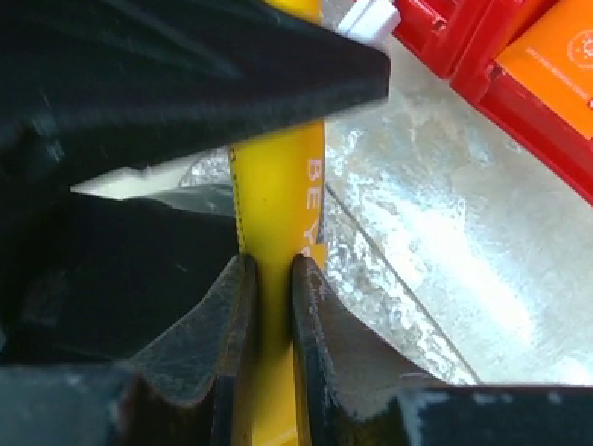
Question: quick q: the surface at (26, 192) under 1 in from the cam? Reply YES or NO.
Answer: NO.

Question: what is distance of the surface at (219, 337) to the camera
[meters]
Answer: 0.091 m or so.

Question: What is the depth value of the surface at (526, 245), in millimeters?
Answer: Roughly 283 mm from the viewpoint.

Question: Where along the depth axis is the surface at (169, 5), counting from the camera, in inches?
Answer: The surface at (169, 5) sits about 4.7 in away.

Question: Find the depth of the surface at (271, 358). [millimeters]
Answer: The depth is 140 mm.

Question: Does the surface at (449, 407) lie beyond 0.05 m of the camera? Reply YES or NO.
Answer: NO.

